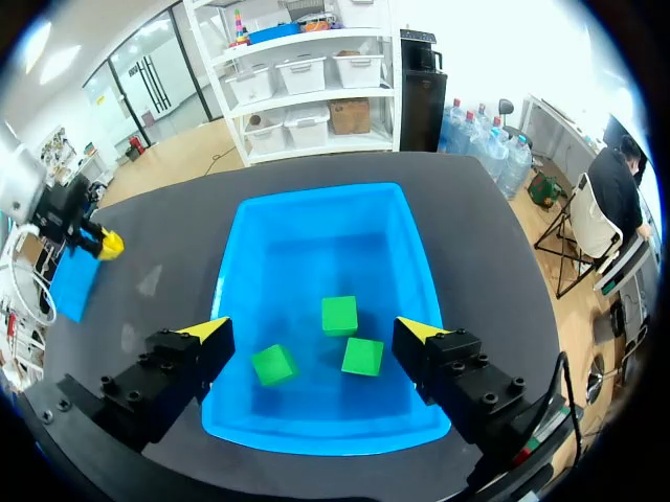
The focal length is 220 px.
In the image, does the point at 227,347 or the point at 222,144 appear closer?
the point at 227,347

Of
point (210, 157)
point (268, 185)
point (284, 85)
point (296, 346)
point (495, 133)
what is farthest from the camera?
point (210, 157)

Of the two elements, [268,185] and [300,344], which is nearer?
[300,344]

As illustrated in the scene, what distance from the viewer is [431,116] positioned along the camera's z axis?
1.21 meters

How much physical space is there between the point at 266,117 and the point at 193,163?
1.24 m

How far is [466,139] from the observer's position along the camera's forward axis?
41.94 inches

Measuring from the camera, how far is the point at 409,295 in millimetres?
182

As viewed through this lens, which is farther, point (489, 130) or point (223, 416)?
point (489, 130)

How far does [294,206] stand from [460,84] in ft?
6.19

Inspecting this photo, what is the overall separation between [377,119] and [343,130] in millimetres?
290

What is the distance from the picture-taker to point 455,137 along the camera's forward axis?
45.96 inches

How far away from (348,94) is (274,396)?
1.40 metres

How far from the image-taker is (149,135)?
105.59 inches

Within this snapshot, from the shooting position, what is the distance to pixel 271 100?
1.13 meters

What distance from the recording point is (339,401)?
16.2cm

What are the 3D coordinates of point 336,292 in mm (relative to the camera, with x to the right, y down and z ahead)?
(15, 50, 225)

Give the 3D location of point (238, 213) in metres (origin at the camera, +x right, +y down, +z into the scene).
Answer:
(-0.088, -0.032, 0.222)

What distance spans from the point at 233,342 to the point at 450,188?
342mm

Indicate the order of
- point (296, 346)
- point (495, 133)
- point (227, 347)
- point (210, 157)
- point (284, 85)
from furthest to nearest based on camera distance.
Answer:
1. point (210, 157)
2. point (284, 85)
3. point (495, 133)
4. point (296, 346)
5. point (227, 347)

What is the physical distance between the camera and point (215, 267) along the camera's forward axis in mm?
274

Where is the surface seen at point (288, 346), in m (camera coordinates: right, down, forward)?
(-0.032, 0.101, 0.198)

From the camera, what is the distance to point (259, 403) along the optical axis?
0.17 meters

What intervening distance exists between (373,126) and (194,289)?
5.441 ft
